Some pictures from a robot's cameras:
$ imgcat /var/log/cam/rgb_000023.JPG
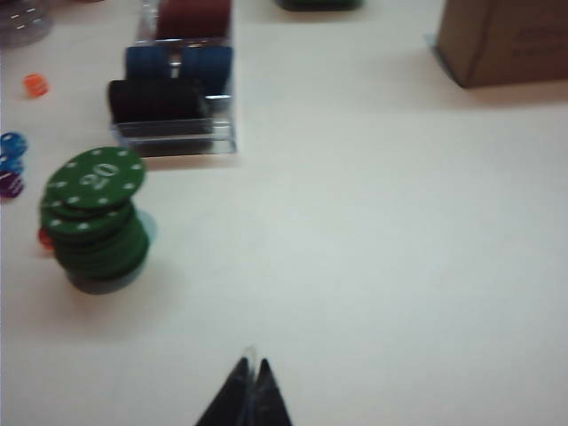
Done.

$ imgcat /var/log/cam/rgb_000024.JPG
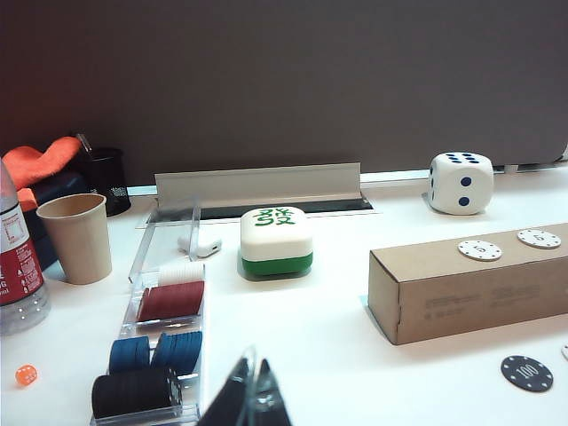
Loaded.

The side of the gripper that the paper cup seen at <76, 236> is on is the left.
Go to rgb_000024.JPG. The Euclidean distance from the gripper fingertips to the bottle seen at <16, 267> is 39.3 centimeters.
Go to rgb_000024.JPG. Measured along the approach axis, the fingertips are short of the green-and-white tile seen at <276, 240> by 32.7 centimeters.
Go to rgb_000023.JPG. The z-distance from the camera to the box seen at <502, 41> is 28.2 centimeters.
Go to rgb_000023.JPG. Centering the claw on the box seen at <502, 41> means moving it 15.4 centimeters to the right and 4.8 centimeters up.
